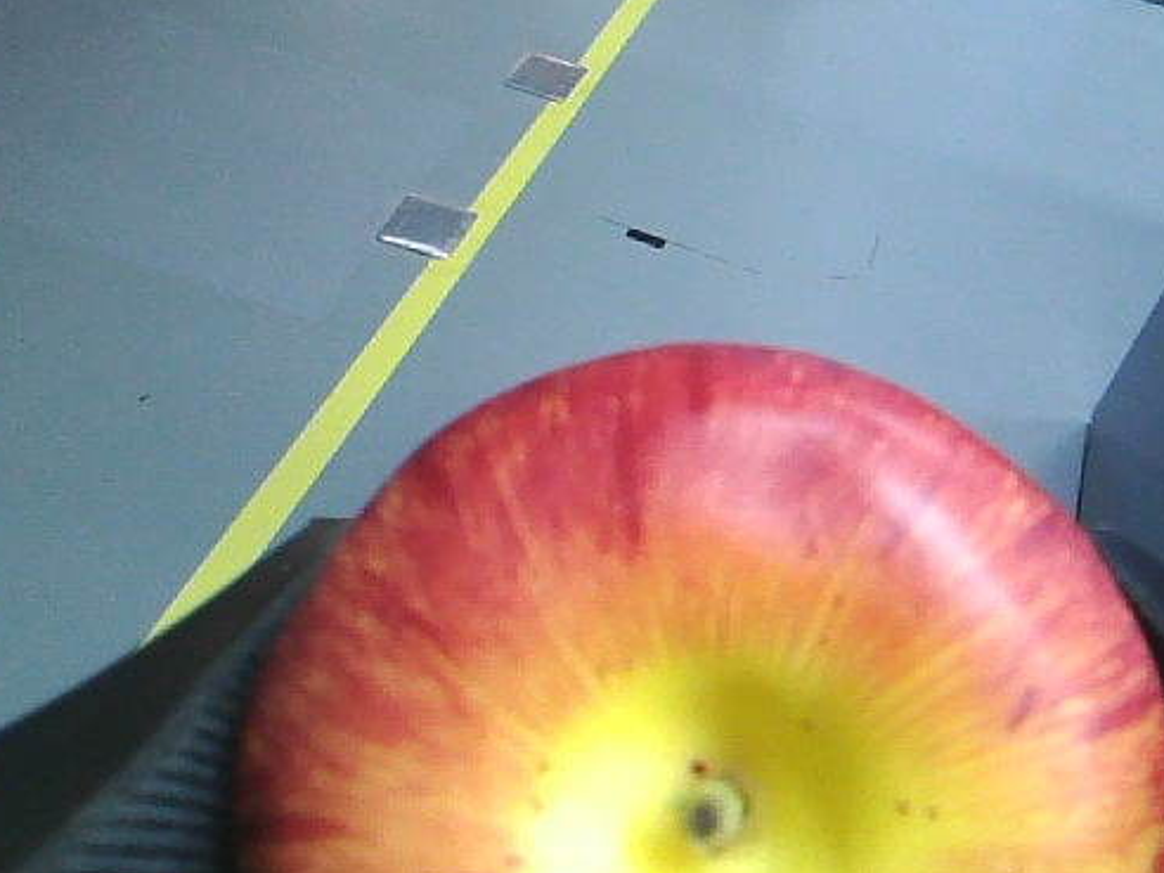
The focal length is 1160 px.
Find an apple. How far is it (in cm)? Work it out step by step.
Position in the image: (713, 616)
Edges: (282, 634), (1141, 634)
Size in pixels = 1141 - 282 = 859 px
True size: about 6.8 cm
Distance from the camera = focal length * true size / size in pixels = 1160 * 6.8 / 859 = 9.2 cm
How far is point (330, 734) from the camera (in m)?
0.085
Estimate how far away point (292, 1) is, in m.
2.190
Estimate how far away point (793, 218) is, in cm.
191.6
